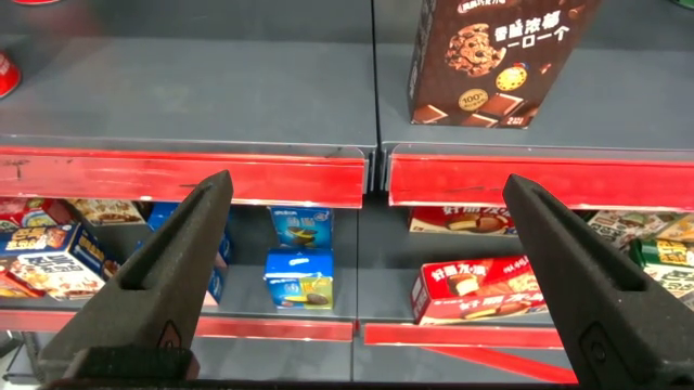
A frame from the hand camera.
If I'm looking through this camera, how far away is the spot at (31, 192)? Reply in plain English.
Relative to the camera, the spot at (31, 192) sits at a depth of 27.9 cm.

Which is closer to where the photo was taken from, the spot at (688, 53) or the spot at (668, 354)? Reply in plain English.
Measured from the camera, the closer of the spot at (688, 53) and the spot at (668, 354) is the spot at (668, 354).

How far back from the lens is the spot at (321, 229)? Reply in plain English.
The spot at (321, 229) appears at a camera distance of 59.6 cm.

